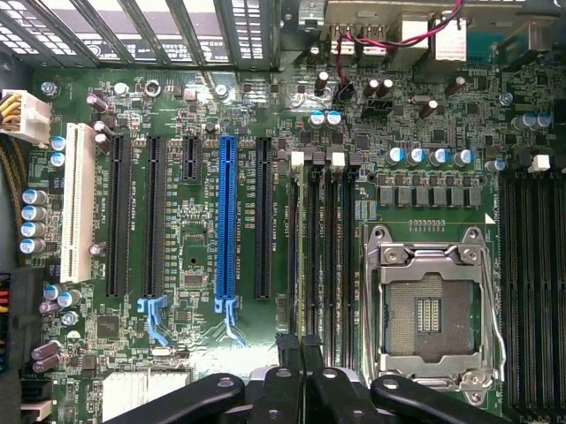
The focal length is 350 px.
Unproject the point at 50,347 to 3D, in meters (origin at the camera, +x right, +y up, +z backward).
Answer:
(-0.129, -0.073, -0.192)

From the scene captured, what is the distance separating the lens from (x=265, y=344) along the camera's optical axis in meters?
0.199

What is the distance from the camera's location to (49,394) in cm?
19.4

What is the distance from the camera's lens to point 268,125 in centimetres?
20.7

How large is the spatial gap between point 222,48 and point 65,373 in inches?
7.92

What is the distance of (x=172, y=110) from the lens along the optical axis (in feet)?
0.673

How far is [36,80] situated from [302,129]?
0.525 ft

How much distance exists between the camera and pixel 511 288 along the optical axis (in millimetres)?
204

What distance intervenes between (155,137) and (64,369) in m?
0.142

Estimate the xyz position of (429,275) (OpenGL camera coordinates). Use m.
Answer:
(0.085, -0.034, -0.201)

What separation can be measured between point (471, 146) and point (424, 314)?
0.344 ft

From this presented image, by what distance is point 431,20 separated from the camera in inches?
7.24

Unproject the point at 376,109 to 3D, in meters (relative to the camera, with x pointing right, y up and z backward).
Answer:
(0.055, 0.062, -0.202)

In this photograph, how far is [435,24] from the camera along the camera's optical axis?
0.599ft

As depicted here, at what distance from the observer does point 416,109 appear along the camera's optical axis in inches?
8.26

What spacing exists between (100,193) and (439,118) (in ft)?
0.678

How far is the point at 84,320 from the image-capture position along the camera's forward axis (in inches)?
7.77

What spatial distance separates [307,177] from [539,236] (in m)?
0.142
